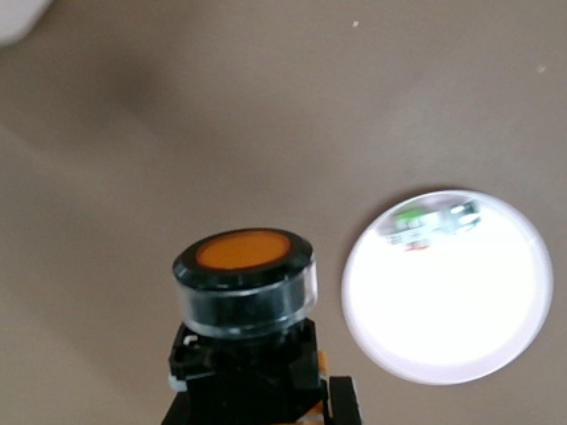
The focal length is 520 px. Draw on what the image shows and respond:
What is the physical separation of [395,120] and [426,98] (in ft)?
0.110

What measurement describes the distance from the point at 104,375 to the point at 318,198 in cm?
28.5

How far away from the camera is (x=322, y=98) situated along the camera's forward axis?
0.464 meters

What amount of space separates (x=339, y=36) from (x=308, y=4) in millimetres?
38

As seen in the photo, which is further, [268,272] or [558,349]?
[558,349]

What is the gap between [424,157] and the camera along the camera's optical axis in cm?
46.4

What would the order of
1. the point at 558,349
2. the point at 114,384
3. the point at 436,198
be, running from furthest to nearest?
the point at 114,384 > the point at 558,349 > the point at 436,198

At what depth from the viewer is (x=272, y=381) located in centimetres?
12.6

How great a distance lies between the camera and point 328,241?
0.485 meters

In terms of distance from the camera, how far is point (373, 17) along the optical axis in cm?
44.8

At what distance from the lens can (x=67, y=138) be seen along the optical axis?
491 millimetres

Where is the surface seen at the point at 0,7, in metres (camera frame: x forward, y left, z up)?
(0.398, 0.216, 0.157)

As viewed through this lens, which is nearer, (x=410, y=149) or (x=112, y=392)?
(x=410, y=149)

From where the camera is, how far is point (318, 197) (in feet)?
1.571

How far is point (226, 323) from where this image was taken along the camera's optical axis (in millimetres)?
121

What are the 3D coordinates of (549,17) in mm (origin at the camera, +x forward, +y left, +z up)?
(434, -230, 168)

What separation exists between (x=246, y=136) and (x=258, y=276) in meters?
0.367

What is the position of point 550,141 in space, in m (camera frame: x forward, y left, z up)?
(0.451, -0.240, 0.064)

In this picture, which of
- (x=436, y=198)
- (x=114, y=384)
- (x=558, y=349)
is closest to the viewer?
(x=436, y=198)

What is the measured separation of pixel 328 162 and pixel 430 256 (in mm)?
130

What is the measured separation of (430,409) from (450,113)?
290mm

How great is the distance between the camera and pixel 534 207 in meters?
0.462

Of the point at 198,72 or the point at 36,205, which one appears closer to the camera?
the point at 198,72
